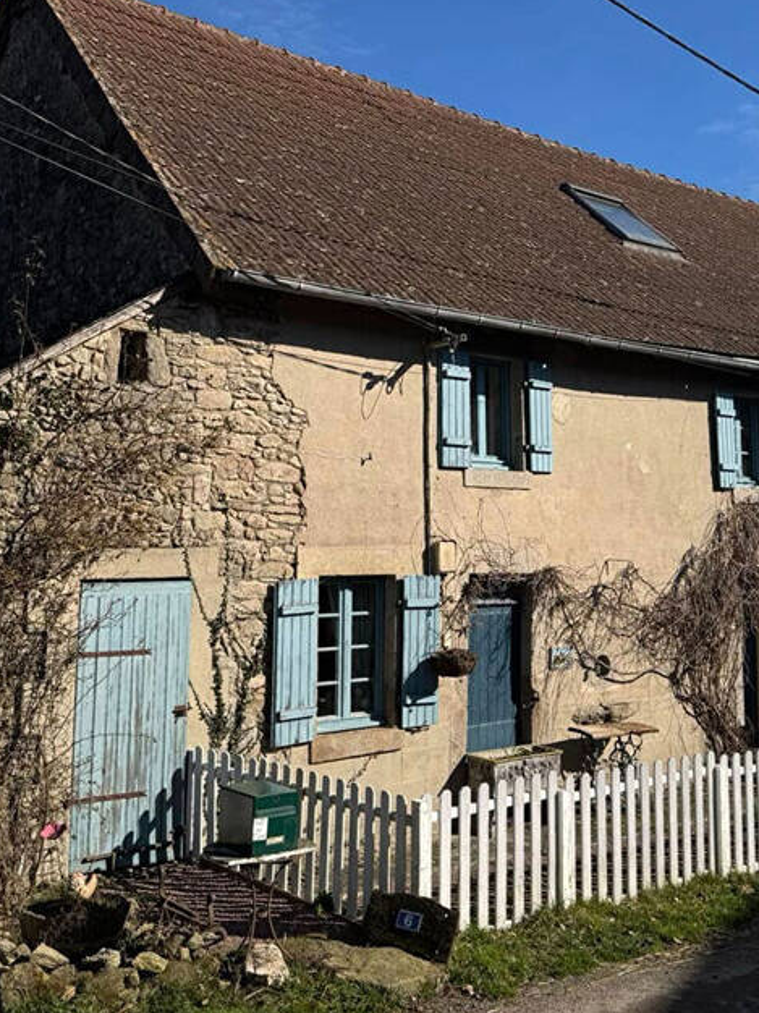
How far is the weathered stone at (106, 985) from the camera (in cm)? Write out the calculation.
Endpoints: (82, 989), (137, 989)
Physical size ≈ 26.8 cm
Size in pixels = 137 - 82 = 55 px
Focal length ≈ 1140 px
Distance from the camera = focal length * physical size / size in pixels = 1140 * 26.8 / 55 = 555.5 cm
